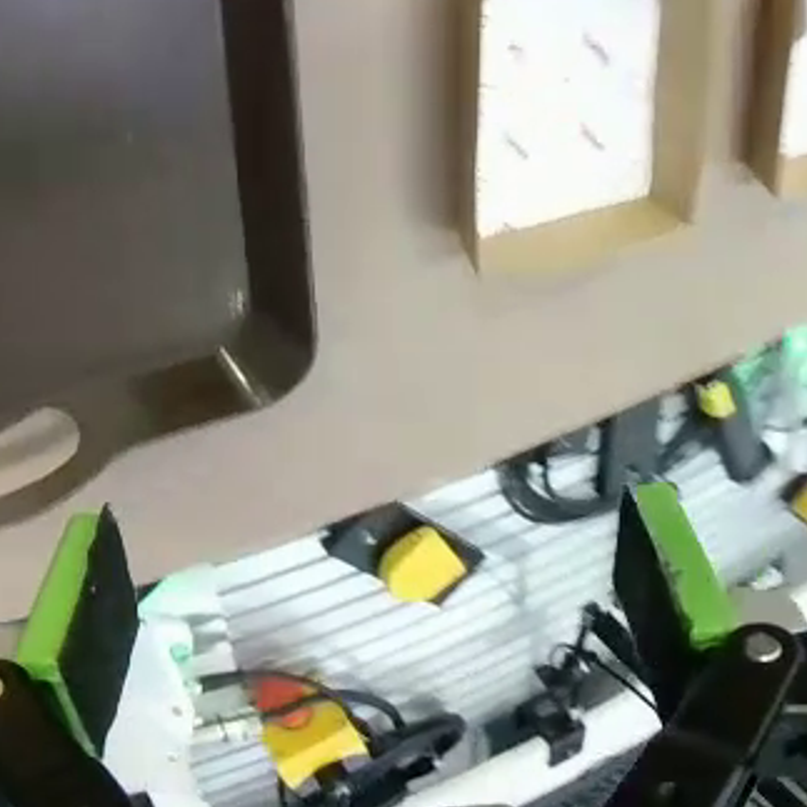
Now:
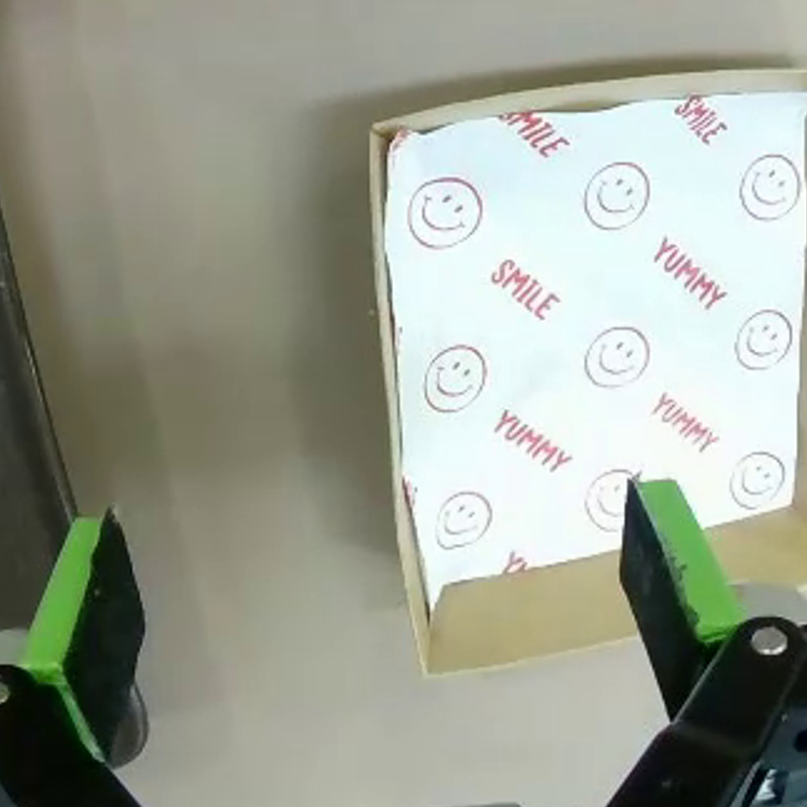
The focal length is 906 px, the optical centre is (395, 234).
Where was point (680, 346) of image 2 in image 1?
[592, 92]
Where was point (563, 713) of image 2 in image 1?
[522, 341]
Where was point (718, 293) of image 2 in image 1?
[609, 62]
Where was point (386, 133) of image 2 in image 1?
out of view
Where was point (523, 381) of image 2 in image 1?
[515, 109]
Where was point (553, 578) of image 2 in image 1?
[528, 236]
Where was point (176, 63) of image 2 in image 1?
out of view
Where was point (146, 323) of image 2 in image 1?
[321, 73]
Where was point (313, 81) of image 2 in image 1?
out of view
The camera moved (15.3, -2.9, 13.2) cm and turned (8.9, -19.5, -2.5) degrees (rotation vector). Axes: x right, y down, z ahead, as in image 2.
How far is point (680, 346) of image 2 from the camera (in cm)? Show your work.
In image 1: (592, 92)
Lens distortion: too large to triangulate
Depth by eye ≈ 23.6 cm
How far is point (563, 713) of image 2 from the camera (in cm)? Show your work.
In image 1: (522, 341)
Lens distortion: too large to triangulate
Depth by eye ≈ 26.5 cm
